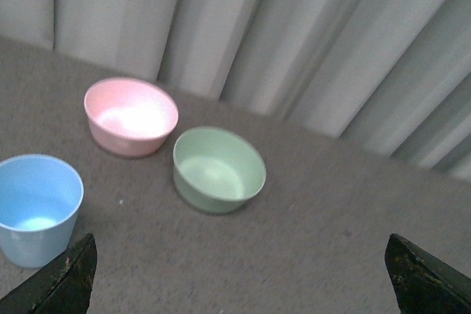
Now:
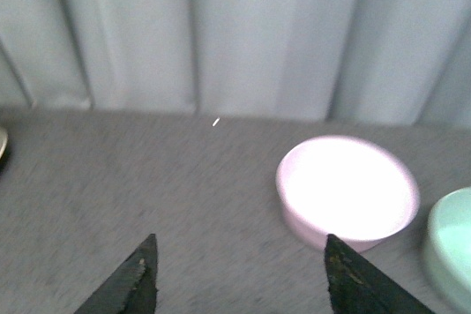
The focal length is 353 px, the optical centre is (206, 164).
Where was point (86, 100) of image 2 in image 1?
out of view
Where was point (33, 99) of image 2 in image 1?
out of view
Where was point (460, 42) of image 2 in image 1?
[249, 46]
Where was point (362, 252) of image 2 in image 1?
[137, 157]
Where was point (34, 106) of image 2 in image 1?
out of view
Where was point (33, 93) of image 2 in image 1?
out of view
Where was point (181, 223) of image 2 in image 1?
[7, 114]
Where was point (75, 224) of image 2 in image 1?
out of view
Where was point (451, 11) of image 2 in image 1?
[233, 16]
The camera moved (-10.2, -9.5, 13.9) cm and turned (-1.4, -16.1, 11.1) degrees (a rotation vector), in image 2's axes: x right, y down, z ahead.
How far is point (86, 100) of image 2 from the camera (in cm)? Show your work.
Match in image 1: out of view, so can't triangulate
Depth: about 47.4 cm
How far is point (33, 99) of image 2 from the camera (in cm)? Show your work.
Match in image 1: out of view, so can't triangulate
Depth: about 47.1 cm
